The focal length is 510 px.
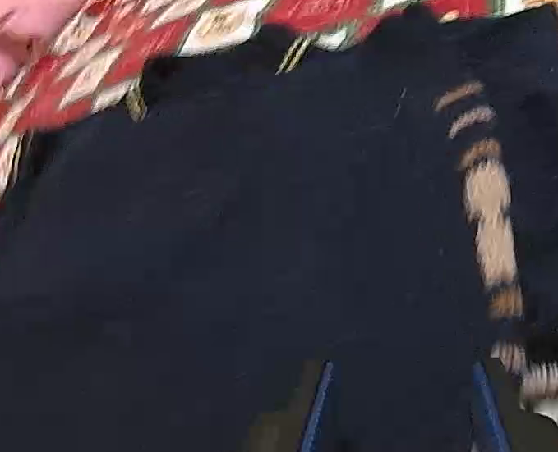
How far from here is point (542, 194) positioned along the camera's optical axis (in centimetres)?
16.5

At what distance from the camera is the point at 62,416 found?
23.9 cm

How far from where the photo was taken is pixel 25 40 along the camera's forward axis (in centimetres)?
80.0

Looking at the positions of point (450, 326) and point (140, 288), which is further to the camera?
point (140, 288)

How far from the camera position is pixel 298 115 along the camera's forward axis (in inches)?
11.18

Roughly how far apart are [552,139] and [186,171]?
207 millimetres

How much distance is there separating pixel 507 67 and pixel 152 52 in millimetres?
390

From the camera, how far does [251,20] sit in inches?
17.25

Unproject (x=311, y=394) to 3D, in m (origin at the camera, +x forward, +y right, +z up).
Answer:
(0.103, 0.006, -0.035)

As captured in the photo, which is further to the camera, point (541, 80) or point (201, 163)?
point (201, 163)

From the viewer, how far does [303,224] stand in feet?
0.760

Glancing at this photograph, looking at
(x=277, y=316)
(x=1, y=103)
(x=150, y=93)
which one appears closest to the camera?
(x=277, y=316)

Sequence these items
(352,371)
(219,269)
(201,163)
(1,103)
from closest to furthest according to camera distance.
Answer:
(352,371), (219,269), (201,163), (1,103)

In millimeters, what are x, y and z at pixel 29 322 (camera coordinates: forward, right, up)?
(297, -165, -59)

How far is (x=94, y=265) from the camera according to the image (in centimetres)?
29.2

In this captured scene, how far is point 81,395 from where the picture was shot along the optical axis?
0.787 ft

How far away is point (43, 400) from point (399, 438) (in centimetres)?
20.4

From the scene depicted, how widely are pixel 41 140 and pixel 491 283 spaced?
0.419 metres

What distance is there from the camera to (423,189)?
0.660 feet

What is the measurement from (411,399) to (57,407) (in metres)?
0.193

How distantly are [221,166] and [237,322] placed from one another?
108 mm

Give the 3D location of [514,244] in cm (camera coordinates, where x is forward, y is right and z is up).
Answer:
(16.0, 8.0, -0.6)

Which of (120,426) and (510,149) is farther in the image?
(120,426)
